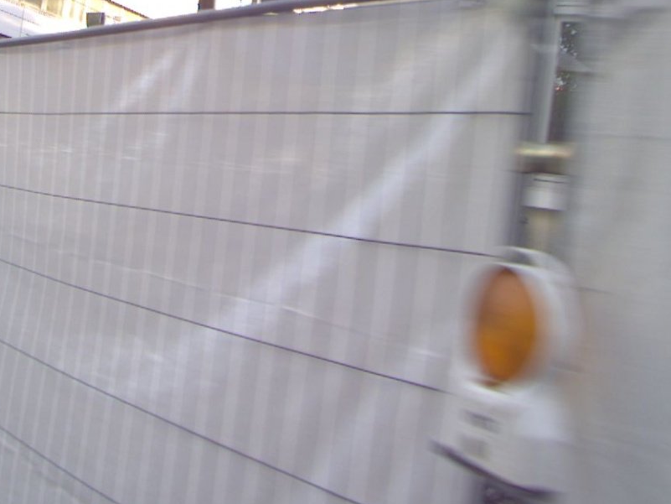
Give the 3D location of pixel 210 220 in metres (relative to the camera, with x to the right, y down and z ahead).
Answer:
(-0.33, -0.08, 2.16)

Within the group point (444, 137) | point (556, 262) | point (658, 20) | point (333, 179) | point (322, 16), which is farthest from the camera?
point (333, 179)

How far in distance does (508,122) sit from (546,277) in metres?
0.34

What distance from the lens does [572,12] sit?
4.95 feet

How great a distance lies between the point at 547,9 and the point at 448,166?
1.08ft

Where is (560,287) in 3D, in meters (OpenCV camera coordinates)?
(0.38, 0.05, 1.46)

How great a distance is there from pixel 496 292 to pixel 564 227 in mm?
299

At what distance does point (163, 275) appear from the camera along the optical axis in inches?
90.3

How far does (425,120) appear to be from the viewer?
165 cm

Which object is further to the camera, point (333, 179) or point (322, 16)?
point (333, 179)

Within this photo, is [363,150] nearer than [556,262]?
No

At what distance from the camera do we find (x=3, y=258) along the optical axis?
3.04 meters

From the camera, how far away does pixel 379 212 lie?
1.79 metres

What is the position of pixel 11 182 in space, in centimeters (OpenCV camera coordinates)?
(-121, -25, 298)

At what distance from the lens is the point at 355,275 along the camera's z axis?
67.3 inches

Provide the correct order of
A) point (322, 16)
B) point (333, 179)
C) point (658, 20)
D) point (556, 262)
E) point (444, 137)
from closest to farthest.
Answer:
point (658, 20) → point (556, 262) → point (444, 137) → point (322, 16) → point (333, 179)

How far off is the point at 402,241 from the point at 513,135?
283 mm

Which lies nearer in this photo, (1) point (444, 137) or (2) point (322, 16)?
(1) point (444, 137)

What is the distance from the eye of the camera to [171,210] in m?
2.27

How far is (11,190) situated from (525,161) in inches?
86.1

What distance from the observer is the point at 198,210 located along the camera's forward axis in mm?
2194

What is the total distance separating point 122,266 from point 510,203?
4.24ft

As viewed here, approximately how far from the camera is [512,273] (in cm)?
152
